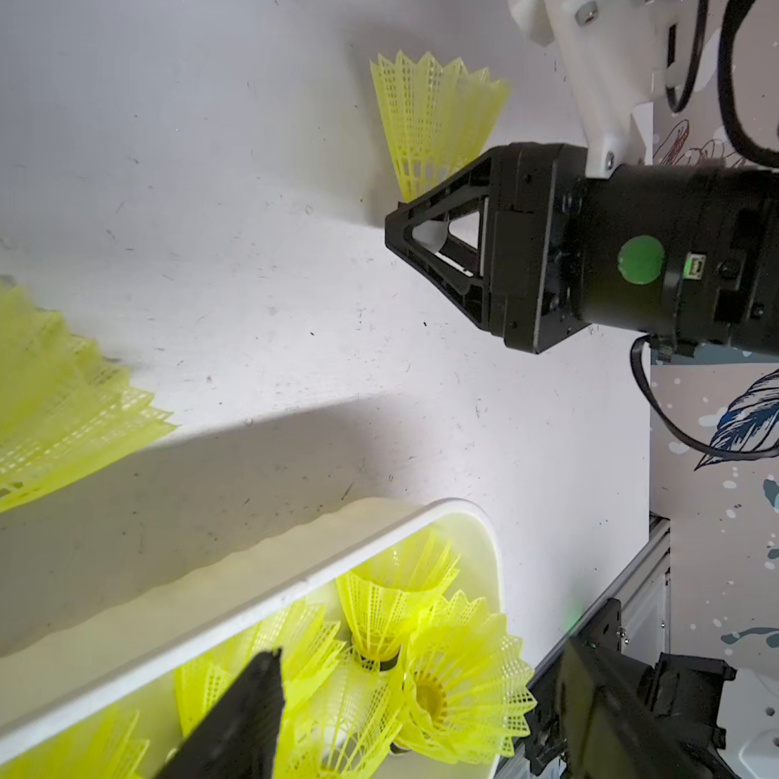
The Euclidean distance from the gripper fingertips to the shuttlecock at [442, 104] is 20.4 centimetres.
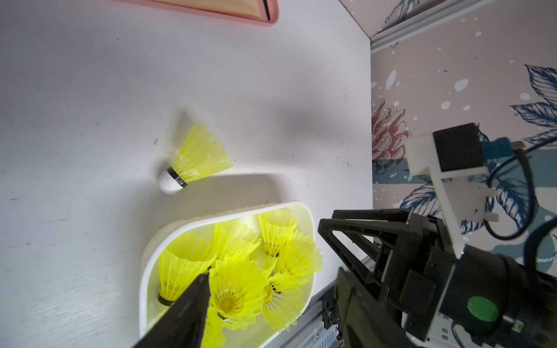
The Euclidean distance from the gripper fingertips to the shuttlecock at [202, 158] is 16.4 centimetres.
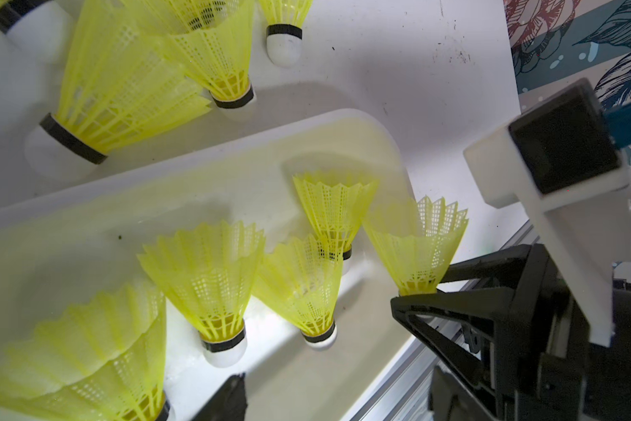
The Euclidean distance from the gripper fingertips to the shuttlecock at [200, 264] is 9.9 centimetres.
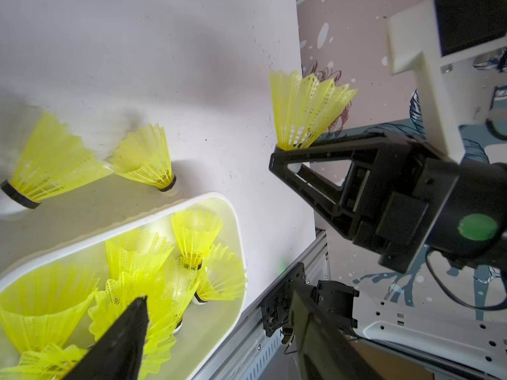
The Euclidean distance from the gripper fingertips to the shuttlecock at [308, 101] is 13.8 centimetres.
